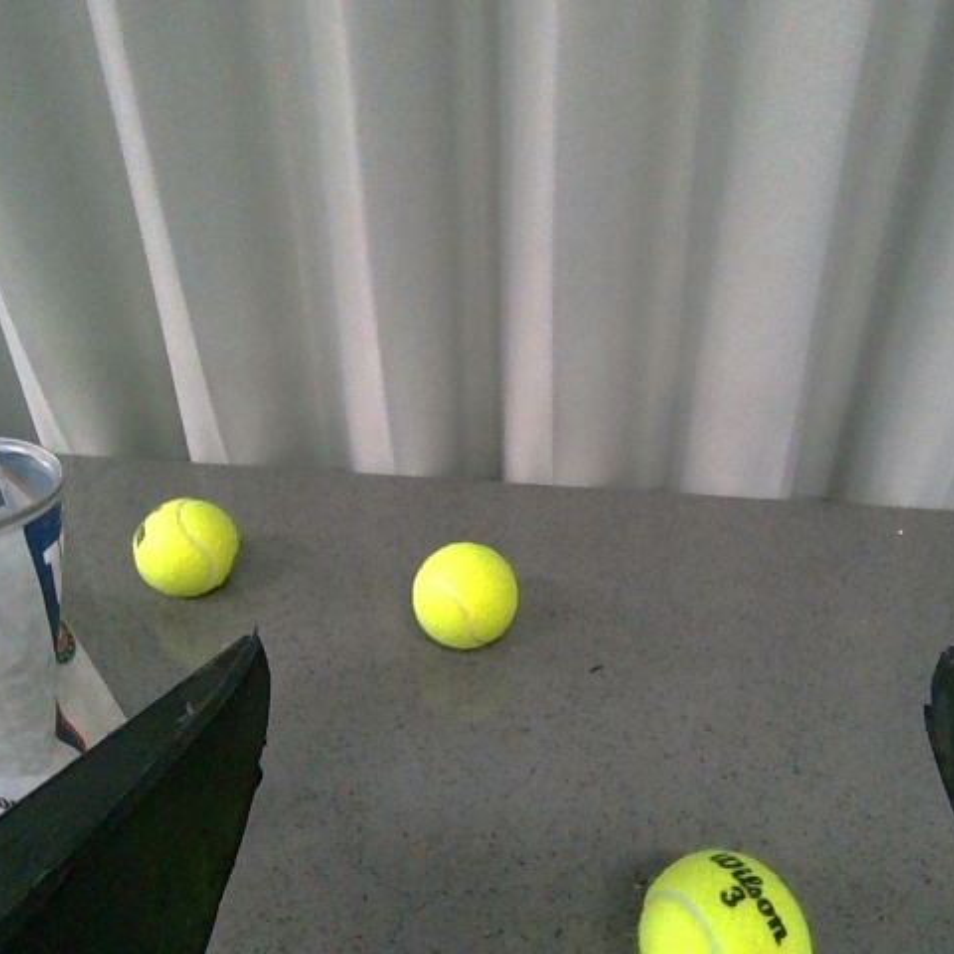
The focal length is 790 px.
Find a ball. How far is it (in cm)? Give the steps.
Pixel: (724, 909)
Opposite edges: (644, 901), (795, 901)
Span in pixels = 795 - 644 = 151 px
Physical span ≈ 6.1 cm
Distance = focal length * physical span / span in pixels = 790 * 6.1 / 151 = 31.9 cm
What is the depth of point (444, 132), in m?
0.601
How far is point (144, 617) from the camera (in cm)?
55.4
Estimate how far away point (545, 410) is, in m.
0.685
